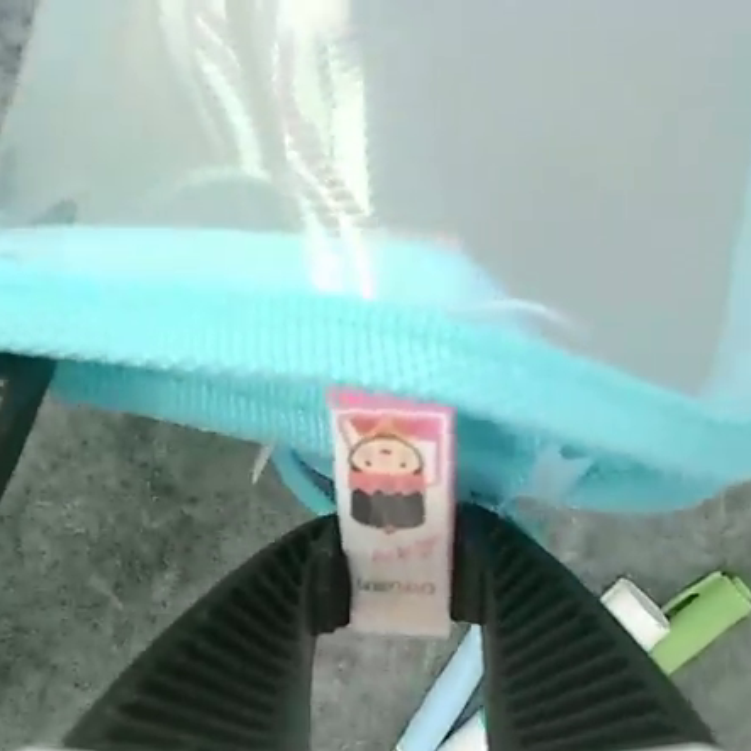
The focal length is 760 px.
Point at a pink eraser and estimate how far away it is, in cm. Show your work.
Pixel: (394, 483)
Endpoints: (338, 513), (455, 511)
Apparent span = √((455 − 338)² + (513 − 511)²) = 117 px
Real span ≈ 1.8 cm
Distance = focal length × real span / apparent span = 760 × 1.8 / 117 = 11.7 cm
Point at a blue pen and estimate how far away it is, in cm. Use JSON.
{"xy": [439, 695], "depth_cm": 22.6}
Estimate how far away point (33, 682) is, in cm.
22.9
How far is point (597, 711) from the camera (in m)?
0.09
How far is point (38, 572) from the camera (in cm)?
22.0
